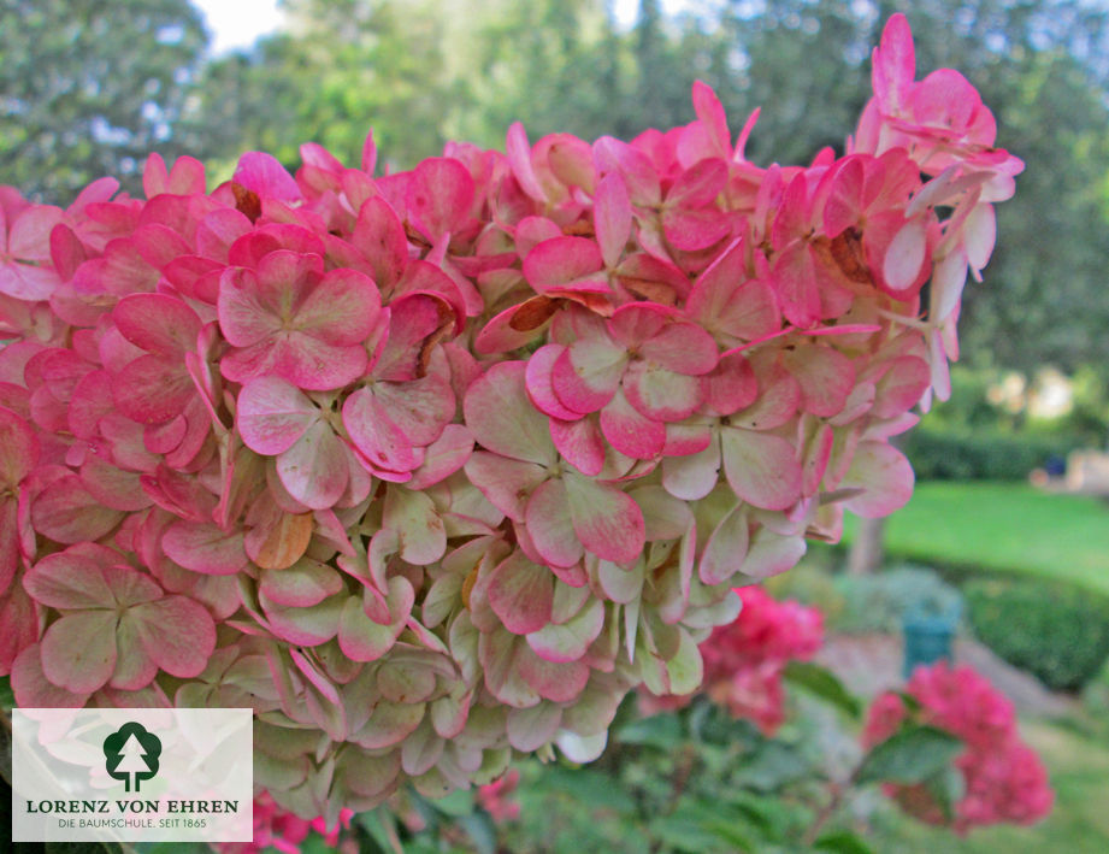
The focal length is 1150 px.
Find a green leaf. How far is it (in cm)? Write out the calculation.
Location: (909, 755)
Opposite edges: (855, 773), (961, 741)
Apparent size = sqrt((961 - 855)^2 + (773 - 741)^2) = 111 px
Real size ≈ 7.8 cm
Depth = focal length * real size / apparent size = 1150 * 7.8 / 111 = 80.8 cm
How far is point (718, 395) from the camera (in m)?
0.466
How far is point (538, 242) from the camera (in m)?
0.475
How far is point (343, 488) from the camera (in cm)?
45.5
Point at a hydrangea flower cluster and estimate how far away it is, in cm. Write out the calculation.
Location: (981, 760)
Opposite edges: (909, 681), (1032, 820)
Apparent size = sqrt((1032 - 909)^2 + (820 - 681)^2) = 186 px
Real size ≈ 18.4 cm
Depth = focal length * real size / apparent size = 1150 * 18.4 / 186 = 113.8 cm
